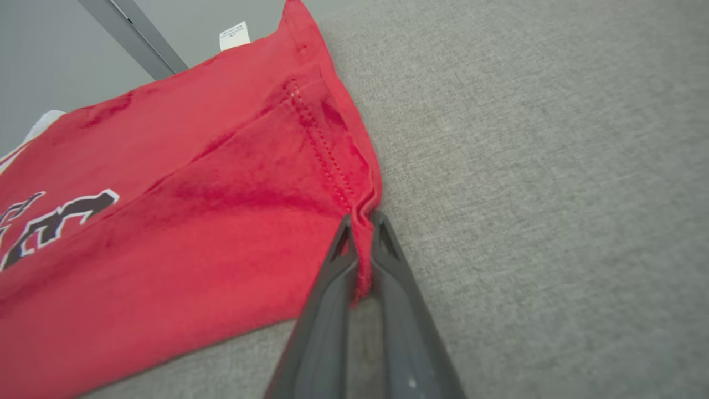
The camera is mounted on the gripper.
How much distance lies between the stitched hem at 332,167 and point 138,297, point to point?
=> approx 8.8 cm
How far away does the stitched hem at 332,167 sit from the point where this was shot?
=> It's 10.5 cm away.
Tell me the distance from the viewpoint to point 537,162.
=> 9.9 cm from the camera.
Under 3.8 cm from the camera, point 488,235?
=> nope
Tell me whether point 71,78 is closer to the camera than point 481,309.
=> nope
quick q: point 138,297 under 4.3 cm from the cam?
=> nope
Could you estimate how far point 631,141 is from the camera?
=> 9.4 cm from the camera.
